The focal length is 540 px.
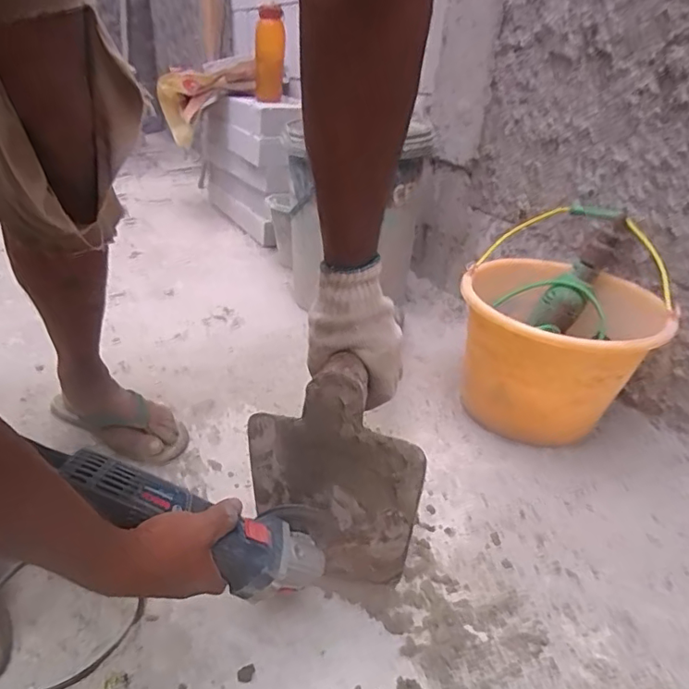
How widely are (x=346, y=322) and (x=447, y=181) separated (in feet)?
2.68

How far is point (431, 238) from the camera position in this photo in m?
1.30

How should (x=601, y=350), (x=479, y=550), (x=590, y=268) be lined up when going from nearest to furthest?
(x=479, y=550), (x=601, y=350), (x=590, y=268)

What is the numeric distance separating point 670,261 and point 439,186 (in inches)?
21.36

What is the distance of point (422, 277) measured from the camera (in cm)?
134.1

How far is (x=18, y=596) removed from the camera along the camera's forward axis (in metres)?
0.55

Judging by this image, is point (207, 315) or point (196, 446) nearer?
point (196, 446)

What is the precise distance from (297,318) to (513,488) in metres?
0.62

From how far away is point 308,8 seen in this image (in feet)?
1.33

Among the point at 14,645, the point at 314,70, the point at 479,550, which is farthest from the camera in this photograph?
the point at 479,550

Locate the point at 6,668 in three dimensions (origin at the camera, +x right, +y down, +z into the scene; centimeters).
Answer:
(-34.3, 32.8, 48.2)

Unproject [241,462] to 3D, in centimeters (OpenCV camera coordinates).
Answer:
(-15.4, 17.7, 77.4)

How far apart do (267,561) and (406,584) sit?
20.8 cm

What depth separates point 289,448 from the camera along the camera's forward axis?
512mm

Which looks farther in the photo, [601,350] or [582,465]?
[582,465]

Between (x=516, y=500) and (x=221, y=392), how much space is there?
0.50 meters

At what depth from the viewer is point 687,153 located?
2.688ft

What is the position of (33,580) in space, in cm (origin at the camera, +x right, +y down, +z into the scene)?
(-36.8, 28.0, 57.8)

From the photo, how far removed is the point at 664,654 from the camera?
0.55m

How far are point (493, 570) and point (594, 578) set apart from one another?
0.11 metres

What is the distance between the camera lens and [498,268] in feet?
3.16

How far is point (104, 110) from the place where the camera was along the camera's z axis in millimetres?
587

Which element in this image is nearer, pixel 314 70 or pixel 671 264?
pixel 314 70
